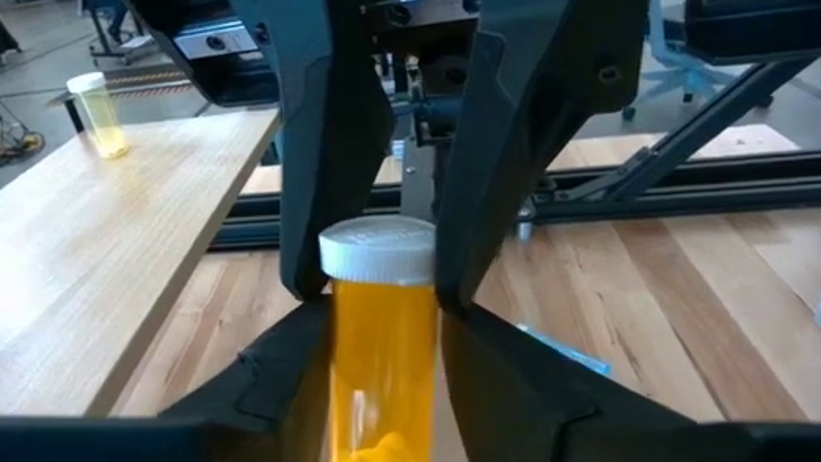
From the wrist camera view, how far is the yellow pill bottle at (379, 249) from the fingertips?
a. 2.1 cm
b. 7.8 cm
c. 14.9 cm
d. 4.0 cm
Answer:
a
